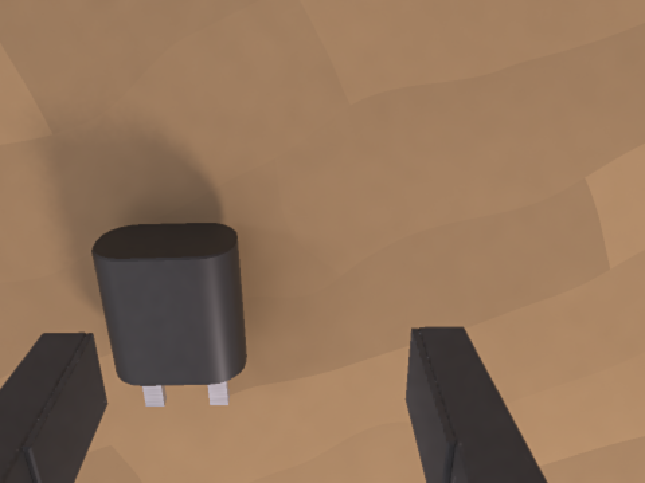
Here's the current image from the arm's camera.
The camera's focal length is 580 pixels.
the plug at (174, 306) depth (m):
0.166
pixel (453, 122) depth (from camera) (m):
0.172
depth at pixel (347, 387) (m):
0.213
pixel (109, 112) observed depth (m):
0.165
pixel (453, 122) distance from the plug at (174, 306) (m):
0.098
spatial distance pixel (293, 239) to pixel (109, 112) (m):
0.068
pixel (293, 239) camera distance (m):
0.186
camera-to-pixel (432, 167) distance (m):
0.177
